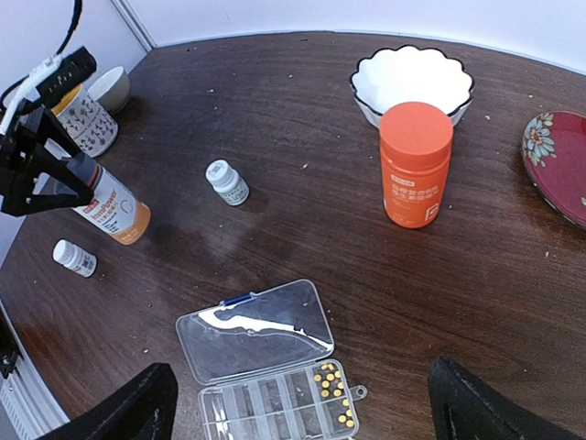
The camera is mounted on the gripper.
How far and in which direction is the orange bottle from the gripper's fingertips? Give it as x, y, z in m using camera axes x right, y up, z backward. [0.077, 0.113, -0.100]
